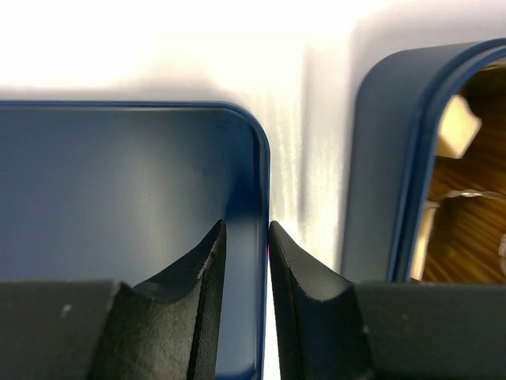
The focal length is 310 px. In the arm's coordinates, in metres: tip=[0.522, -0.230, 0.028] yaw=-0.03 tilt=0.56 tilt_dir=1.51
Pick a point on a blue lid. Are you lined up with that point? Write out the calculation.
Blue lid: at (115, 188)
Going straight down, the gripper lands at: (246, 221)
Error right in the picture ≈ -0.065 m
Error up in the picture ≈ 0.018 m
Picture right, in the arm's axes = (cos(yaw), sin(yaw)) = (cos(-0.03), sin(-0.03)) = (1.000, -0.030)
Picture up, in the arm's axes = (-sin(yaw), cos(yaw)) = (0.030, 1.000)
Move = error right × picture right + error up × picture up = -0.065 × (1.000, -0.030) + 0.018 × (0.030, 1.000) = (-0.064, 0.020) m
New position = tip + move = (0.522, -0.230) + (-0.064, 0.020) = (0.458, -0.210) m
Distance to move = √((-0.064)² + 0.020²) = 0.067 m
Lined up (within 0.02 m)? 0.067 ≥ 0.02, so no
